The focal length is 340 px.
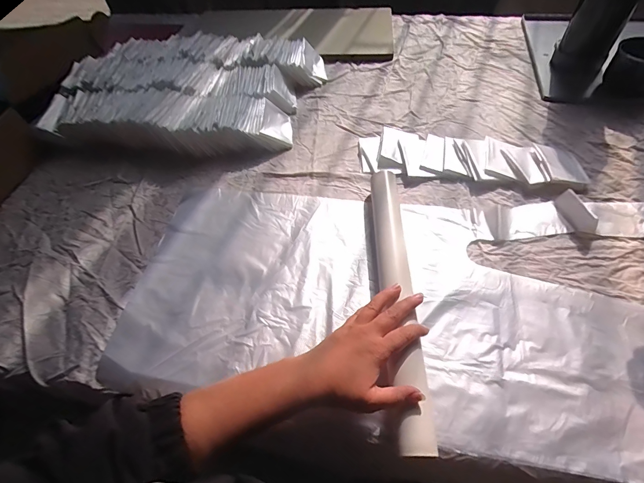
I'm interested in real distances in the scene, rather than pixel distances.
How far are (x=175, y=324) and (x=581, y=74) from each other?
33.15 inches

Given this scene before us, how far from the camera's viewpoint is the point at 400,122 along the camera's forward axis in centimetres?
63.1

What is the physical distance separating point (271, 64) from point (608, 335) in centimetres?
68.3

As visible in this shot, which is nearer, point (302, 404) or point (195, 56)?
point (302, 404)

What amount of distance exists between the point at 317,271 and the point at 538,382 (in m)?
0.278

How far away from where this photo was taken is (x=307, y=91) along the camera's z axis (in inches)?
27.73

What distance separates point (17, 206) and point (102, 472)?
0.506m

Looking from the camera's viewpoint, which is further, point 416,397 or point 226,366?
point 226,366

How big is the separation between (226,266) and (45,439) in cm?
25.7

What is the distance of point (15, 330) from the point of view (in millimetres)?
435

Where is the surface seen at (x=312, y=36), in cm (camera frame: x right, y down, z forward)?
(-2.1, -48.0, 80.0)

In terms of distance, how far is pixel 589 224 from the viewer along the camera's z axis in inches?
17.79

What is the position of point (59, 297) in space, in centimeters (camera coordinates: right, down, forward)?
(-35.1, 7.4, 45.7)

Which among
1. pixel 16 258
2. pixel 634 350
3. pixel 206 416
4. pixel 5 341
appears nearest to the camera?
pixel 206 416

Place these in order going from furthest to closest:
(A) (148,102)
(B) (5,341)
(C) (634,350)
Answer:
(A) (148,102), (B) (5,341), (C) (634,350)

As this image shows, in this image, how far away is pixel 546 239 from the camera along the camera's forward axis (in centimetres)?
46.8

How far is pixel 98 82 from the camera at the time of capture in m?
0.610

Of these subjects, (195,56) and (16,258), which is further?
(195,56)

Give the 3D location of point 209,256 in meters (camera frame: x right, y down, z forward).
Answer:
(-0.160, 0.021, 0.487)

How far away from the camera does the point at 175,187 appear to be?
561 mm

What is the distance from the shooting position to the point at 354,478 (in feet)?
1.235

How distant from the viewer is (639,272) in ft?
1.406

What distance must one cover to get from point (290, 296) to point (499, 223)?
30.5 cm
